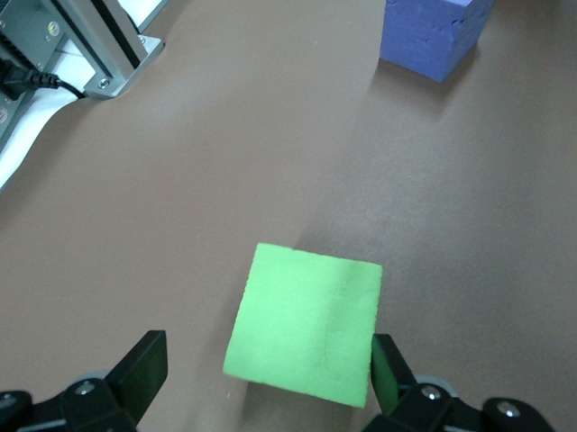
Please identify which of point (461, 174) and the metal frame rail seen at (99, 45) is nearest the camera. Point (461, 174)
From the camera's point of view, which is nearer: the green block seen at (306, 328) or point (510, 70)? The green block seen at (306, 328)
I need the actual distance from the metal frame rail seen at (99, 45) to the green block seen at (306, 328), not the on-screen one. 29.4 cm
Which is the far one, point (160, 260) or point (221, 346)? Point (160, 260)
